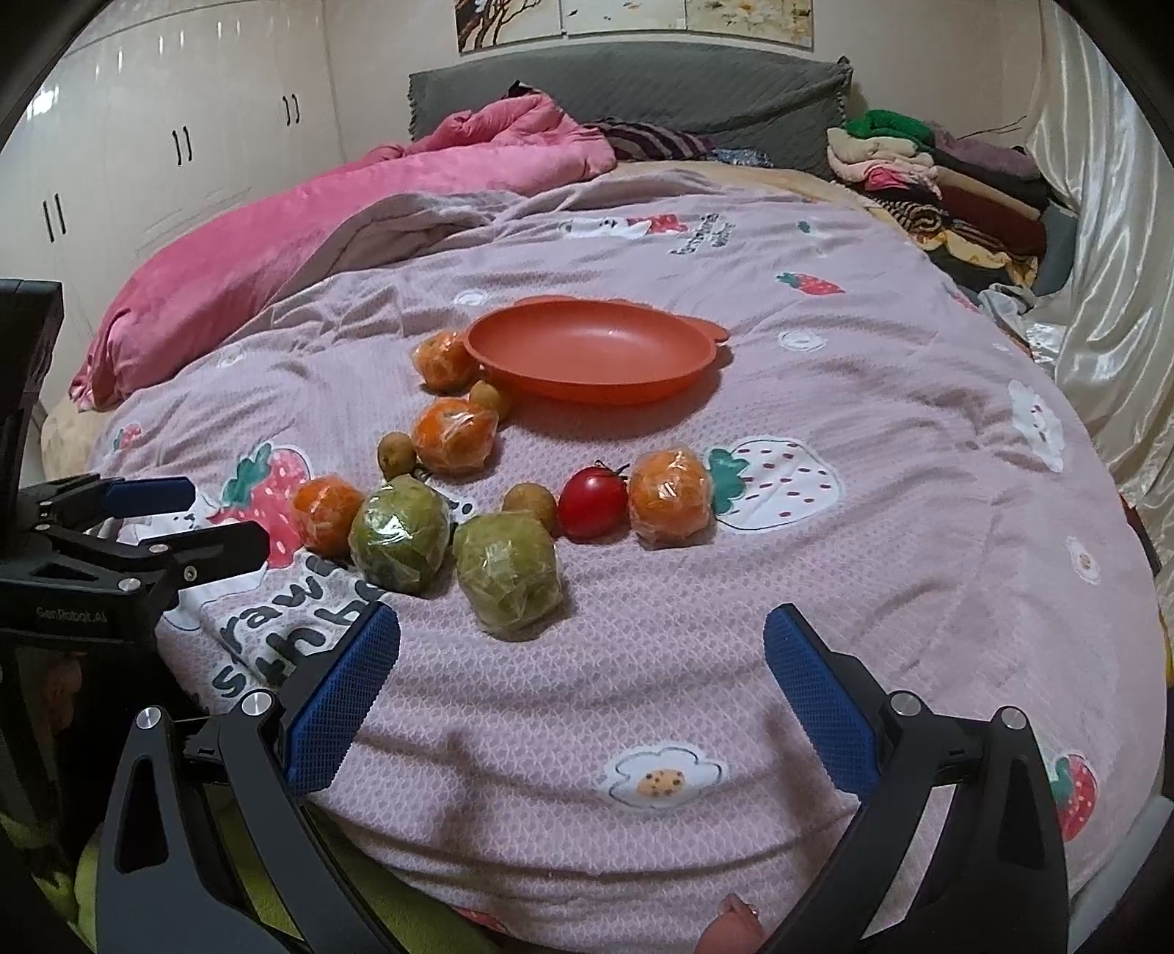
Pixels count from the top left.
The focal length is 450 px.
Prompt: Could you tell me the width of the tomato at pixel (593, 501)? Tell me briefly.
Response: Somewhere near 3.3 cm.

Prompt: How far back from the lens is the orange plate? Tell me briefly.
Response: 29.7 cm, roughly.

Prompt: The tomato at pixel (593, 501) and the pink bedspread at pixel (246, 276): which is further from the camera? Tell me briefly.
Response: Farther: the pink bedspread

